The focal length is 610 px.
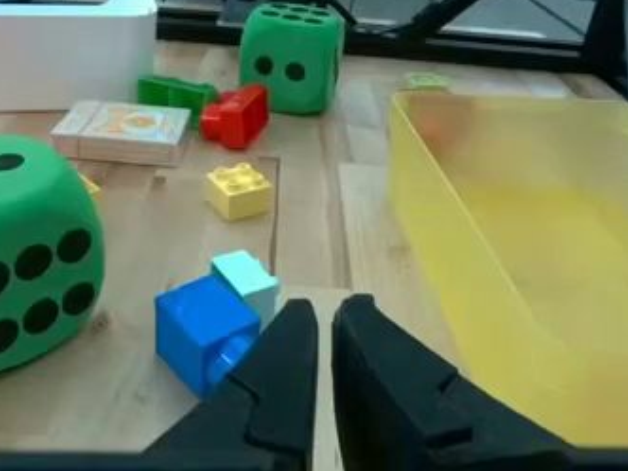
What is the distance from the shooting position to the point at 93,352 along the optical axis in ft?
0.92

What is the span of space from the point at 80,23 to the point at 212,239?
8.91 inches

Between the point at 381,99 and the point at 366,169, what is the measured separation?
0.16 metres

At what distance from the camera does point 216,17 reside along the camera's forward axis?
0.72m

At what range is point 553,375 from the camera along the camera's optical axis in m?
0.22

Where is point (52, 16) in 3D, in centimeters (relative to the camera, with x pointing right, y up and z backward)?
(-20.1, 16.8, -44.9)

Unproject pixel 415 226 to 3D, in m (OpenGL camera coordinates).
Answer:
(0.060, 0.006, -0.376)

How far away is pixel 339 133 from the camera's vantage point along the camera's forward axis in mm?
517

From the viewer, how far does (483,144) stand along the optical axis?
0.45 m

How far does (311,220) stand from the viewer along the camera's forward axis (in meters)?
0.40

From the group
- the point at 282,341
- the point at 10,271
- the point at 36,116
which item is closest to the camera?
the point at 282,341

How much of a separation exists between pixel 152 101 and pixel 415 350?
463 mm

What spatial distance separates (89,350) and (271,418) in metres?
0.24

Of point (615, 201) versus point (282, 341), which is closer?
point (282, 341)

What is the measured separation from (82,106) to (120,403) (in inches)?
11.14

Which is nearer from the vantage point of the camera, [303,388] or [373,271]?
[303,388]

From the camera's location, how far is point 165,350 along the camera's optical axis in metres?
0.28

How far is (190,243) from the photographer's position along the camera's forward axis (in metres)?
0.36

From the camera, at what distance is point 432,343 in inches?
12.37

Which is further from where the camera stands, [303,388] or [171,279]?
[171,279]

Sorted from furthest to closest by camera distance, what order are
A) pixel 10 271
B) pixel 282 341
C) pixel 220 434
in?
pixel 10 271 > pixel 282 341 > pixel 220 434

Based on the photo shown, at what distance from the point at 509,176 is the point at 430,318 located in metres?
0.18

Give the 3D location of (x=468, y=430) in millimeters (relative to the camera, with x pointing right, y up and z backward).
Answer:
(15, -19, -63)
